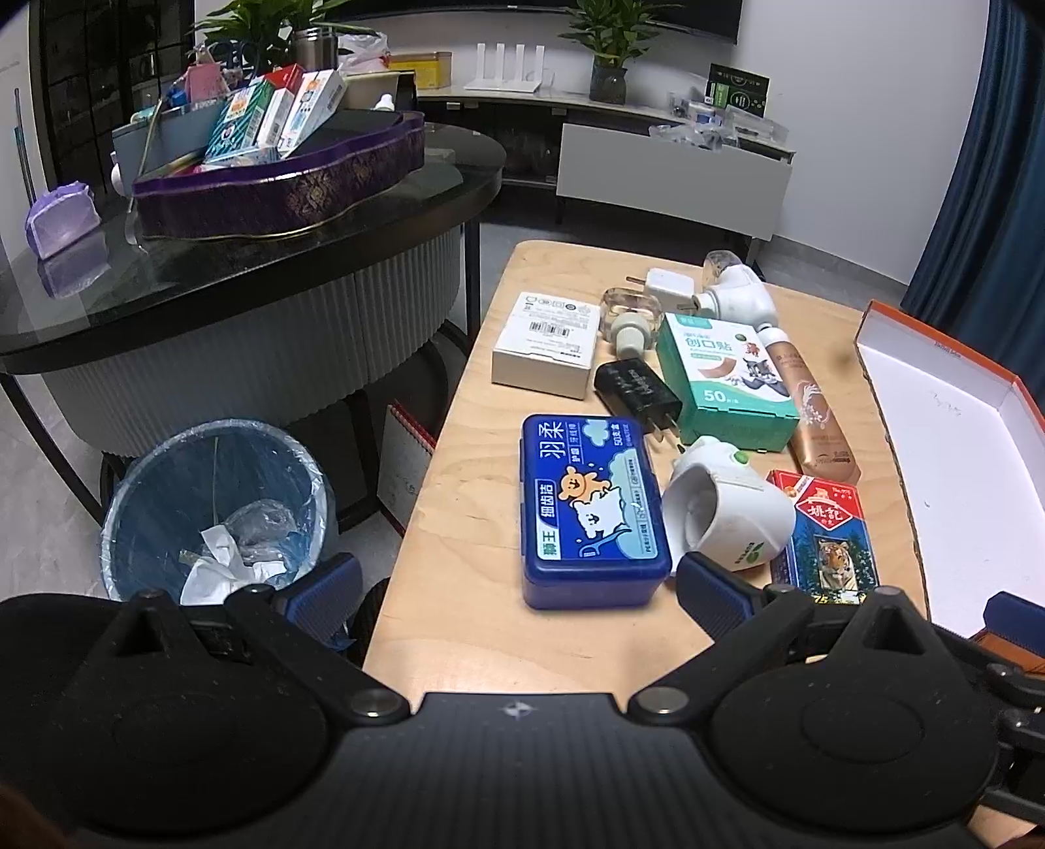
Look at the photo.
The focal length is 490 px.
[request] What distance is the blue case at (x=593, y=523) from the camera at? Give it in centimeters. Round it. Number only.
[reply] 19
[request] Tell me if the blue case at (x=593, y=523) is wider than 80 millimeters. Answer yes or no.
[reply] No.
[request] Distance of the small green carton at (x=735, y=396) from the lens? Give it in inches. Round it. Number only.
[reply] 10
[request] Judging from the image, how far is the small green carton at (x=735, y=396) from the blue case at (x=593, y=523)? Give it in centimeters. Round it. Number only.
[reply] 13
